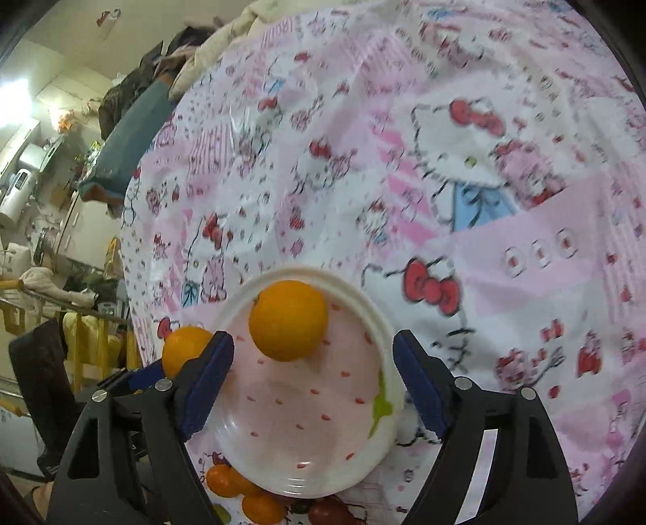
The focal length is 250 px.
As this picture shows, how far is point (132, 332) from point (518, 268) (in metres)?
1.700

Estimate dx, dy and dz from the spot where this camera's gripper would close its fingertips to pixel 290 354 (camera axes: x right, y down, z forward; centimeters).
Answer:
(-1.7, 2.4, 3.9)

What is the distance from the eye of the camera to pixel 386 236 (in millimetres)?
183

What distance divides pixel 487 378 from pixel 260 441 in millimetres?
198

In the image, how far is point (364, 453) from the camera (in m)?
0.133

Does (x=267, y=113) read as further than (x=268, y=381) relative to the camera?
Yes

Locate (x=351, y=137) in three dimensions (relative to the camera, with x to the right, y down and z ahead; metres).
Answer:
(0.039, -0.135, 0.229)

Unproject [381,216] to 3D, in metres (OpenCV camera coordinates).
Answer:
(0.054, -0.042, 0.189)

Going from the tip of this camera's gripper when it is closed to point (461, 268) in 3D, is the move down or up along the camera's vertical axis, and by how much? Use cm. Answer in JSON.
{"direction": "up", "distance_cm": 3.7}

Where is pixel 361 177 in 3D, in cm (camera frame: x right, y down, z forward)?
(4.3, -8.2, 21.0)

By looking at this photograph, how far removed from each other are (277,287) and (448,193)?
0.146 metres

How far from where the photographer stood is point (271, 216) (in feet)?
0.781

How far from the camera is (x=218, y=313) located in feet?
0.789

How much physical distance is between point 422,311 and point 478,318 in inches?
1.49

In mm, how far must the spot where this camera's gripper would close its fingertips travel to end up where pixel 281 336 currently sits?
43

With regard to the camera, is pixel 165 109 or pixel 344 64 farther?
pixel 165 109

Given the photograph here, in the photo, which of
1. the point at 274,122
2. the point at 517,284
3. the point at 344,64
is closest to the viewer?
the point at 517,284

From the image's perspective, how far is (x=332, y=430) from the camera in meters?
0.168

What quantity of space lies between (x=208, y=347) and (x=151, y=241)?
1.277 ft

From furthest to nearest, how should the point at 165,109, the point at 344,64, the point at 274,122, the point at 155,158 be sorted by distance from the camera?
the point at 165,109
the point at 155,158
the point at 274,122
the point at 344,64

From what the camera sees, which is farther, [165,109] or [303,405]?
[165,109]

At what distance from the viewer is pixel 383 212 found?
189mm

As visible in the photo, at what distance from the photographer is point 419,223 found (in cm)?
16.9

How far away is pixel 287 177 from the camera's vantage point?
0.241m

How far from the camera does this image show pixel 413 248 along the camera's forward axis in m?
0.167

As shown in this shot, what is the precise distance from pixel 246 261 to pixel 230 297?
0.041 m

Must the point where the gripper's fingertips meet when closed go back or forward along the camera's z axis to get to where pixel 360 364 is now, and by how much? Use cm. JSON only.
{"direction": "forward", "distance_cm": 4.4}
